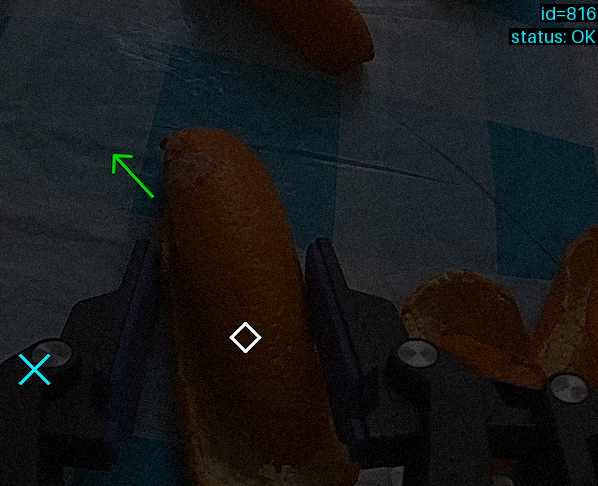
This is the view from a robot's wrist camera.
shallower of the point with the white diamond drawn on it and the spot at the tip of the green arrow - the point with the white diamond drawn on it
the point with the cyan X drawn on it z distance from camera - 75 millimeters
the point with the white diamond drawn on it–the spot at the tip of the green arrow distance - 64 millimeters
